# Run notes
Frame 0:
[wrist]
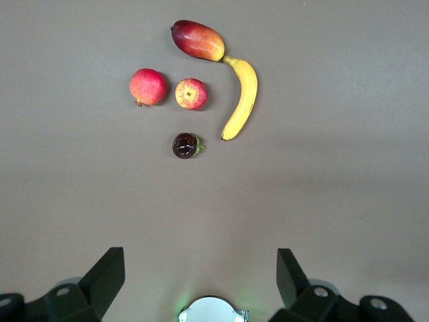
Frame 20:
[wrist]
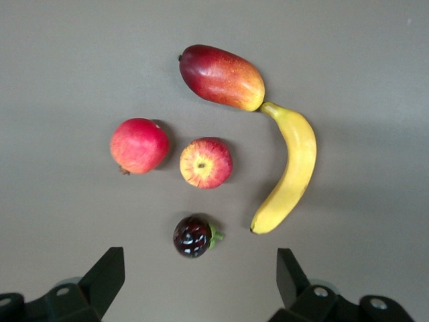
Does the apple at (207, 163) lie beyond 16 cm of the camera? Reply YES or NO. YES
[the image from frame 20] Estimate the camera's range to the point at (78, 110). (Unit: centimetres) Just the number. 42.0
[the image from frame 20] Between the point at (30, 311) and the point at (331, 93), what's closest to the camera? point at (30, 311)
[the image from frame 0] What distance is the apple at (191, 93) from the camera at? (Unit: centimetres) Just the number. 56.0
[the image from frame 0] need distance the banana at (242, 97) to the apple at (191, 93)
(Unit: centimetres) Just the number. 11.5
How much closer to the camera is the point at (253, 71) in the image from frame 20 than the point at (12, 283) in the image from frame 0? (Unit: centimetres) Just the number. 45.3
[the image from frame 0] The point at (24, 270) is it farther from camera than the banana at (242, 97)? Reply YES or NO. YES
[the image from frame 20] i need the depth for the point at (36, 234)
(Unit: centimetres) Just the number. 48.2
